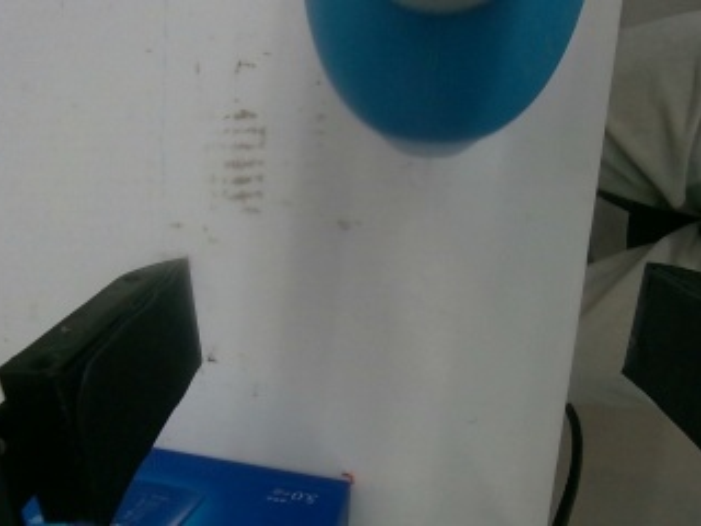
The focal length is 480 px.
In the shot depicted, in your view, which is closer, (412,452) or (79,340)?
(79,340)

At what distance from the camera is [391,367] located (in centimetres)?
33.7

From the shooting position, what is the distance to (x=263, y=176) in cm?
33.7

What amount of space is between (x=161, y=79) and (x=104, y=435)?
1.087 ft

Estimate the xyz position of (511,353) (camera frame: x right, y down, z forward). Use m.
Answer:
(0.110, 0.062, 0.322)

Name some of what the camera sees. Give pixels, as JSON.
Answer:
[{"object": "bottle", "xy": [447, 66]}]

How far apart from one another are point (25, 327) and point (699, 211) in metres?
0.615

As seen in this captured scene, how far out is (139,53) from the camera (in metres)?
0.342

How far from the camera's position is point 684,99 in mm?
388

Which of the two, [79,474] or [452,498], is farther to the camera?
[452,498]

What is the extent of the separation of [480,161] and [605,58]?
0.097 meters

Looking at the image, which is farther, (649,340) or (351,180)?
(351,180)

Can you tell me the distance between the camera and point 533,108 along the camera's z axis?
301 millimetres

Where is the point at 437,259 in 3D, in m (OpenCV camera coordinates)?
(0.059, -0.002, 0.323)

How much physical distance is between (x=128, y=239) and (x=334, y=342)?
0.570 feet

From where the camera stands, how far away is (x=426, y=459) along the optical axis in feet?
1.119

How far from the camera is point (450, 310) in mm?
325

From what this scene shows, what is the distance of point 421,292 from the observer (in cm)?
32.7
